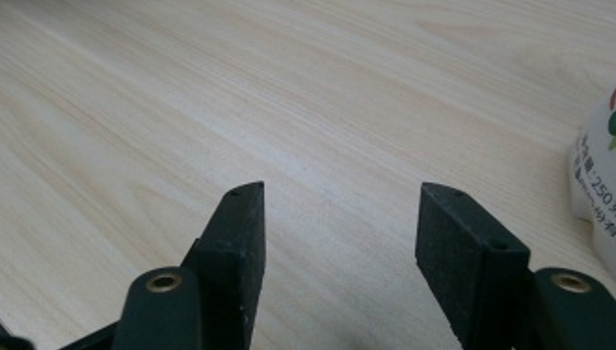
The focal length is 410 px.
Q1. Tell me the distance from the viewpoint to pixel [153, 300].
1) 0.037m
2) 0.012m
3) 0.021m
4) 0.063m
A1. 4) 0.063m

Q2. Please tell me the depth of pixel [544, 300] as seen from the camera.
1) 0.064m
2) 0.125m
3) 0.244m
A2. 1) 0.064m

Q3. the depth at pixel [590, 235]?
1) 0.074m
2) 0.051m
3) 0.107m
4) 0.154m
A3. 4) 0.154m

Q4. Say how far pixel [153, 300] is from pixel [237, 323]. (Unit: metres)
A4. 0.017m.

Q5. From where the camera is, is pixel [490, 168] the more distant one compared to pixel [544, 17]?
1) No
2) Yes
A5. 1) No

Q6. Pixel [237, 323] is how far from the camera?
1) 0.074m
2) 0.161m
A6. 1) 0.074m

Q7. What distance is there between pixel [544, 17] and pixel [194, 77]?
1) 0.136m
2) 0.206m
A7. 2) 0.206m

